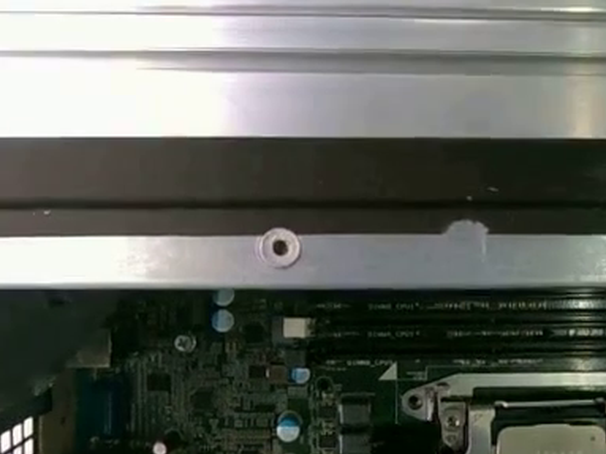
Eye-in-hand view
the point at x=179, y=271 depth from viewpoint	78 mm
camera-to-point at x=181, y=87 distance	253 mm
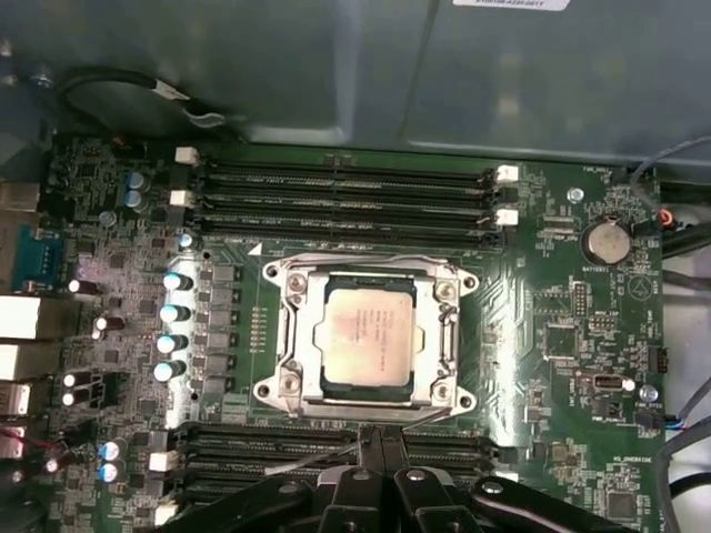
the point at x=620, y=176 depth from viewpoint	215 mm
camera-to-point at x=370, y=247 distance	211 mm
